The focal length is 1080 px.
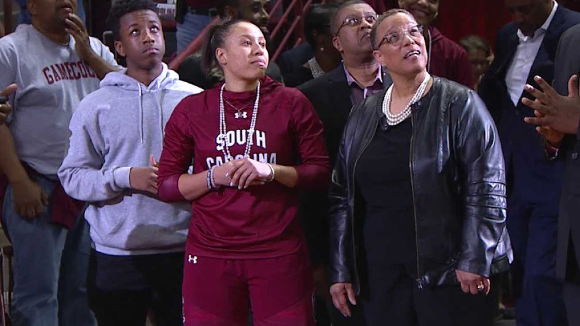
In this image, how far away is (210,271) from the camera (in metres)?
4.04

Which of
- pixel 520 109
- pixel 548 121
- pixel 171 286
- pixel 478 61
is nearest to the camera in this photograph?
pixel 548 121

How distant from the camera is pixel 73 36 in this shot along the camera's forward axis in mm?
5109

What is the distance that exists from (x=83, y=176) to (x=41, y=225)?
21.8 inches

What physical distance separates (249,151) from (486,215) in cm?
93

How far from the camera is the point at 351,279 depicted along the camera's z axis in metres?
4.07

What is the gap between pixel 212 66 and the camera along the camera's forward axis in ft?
15.1

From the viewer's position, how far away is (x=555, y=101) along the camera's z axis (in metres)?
3.53

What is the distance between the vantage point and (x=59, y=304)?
5051 millimetres

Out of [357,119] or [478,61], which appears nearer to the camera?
[357,119]

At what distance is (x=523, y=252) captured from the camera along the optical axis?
5336mm

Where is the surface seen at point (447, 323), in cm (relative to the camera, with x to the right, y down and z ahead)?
(57, 58, 386)

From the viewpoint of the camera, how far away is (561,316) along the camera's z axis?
202 inches

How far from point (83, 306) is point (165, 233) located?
0.81 metres

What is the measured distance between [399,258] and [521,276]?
1630 millimetres

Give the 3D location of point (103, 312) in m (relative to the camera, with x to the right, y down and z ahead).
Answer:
(-0.78, 0.62, 4.55)

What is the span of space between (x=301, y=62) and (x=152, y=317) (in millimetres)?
1573

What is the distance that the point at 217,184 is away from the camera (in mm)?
4022

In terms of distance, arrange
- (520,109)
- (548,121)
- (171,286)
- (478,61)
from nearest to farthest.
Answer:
(548,121), (171,286), (520,109), (478,61)

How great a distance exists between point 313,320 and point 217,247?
1.51 ft

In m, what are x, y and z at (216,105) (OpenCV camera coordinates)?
(-0.28, -0.22, 4.21)

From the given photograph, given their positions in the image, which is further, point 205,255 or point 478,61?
point 478,61

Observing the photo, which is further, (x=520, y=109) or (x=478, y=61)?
(x=478, y=61)
